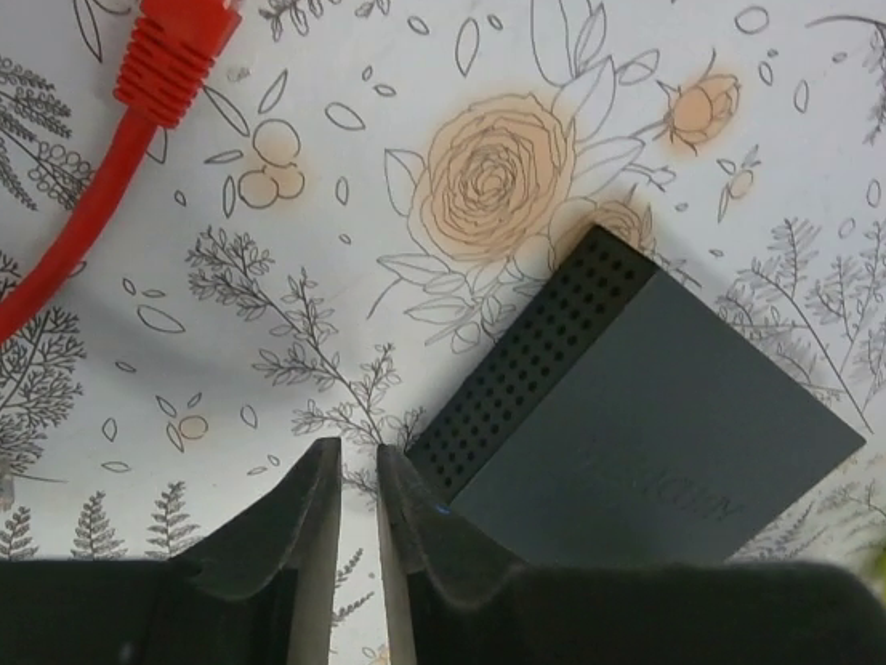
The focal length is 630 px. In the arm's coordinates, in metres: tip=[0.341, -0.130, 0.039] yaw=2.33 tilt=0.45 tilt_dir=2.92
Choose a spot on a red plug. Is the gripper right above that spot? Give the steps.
Red plug: at (185, 29)
Spot straight below the gripper: (326, 403)
Gap right in the picture ≈ -0.024 m
Gap up in the picture ≈ 0.089 m
Picture right, in the arm's axes = (cos(yaw), sin(yaw)) = (cos(2.33), sin(2.33)) = (-0.688, 0.725)
Picture up, in the arm's axes = (-sin(yaw), cos(yaw)) = (-0.725, -0.688)
Move = gap right × picture right + gap up × picture up = -0.024 × (-0.688, 0.725) + 0.089 × (-0.725, -0.688) = (-0.048, -0.079) m
New position = tip + move = (0.341, -0.130) + (-0.048, -0.079) = (0.293, -0.209) m
Distance to move = √((-0.048)² + (-0.079)²) = 0.092 m
Lined up (within 0.02 m)? 0.092 ≥ 0.02, so no
